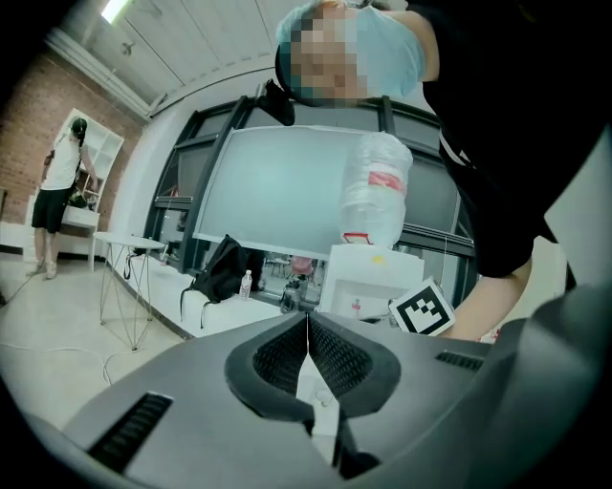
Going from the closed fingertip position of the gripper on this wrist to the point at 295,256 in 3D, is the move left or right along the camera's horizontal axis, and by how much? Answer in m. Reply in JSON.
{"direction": "left", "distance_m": 0.120}

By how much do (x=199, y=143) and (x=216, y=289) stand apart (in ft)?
6.06

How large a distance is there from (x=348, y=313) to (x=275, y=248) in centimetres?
87.7

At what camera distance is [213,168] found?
1307mm

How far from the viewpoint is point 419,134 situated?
3.861 ft

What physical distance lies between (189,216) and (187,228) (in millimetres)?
127

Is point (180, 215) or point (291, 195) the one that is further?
point (180, 215)

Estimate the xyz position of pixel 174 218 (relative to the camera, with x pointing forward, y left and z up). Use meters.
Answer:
(1.488, 1.771, 0.329)

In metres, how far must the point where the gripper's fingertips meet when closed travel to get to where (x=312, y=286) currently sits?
1.11

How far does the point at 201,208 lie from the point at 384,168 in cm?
162.5

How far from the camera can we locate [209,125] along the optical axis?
1.55 metres

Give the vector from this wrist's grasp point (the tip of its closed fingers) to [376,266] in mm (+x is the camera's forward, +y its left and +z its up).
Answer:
(309, -203, -21)

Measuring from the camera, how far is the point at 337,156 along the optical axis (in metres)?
1.20

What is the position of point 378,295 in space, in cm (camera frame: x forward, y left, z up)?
(43.2, -23.0, -17.4)

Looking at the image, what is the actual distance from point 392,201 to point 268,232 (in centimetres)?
99.5

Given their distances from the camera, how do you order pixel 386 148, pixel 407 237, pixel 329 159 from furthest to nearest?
1. pixel 329 159
2. pixel 407 237
3. pixel 386 148

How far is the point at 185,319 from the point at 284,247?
0.98 meters

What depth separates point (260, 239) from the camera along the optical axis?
1.22 meters

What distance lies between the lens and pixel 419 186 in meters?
1.10

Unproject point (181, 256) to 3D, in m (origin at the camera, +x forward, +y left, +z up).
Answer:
(1.165, 1.274, -0.135)

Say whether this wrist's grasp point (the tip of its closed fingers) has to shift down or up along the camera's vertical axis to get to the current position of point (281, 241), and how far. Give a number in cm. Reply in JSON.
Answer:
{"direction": "up", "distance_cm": 6.9}

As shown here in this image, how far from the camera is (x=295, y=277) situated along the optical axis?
3.935ft

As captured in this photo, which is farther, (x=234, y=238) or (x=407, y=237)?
(x=234, y=238)

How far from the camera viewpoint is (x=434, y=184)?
3.545ft

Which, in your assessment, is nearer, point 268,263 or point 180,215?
point 268,263

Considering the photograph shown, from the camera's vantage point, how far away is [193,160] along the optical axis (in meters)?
1.44

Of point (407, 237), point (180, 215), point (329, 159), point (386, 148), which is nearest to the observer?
point (386, 148)
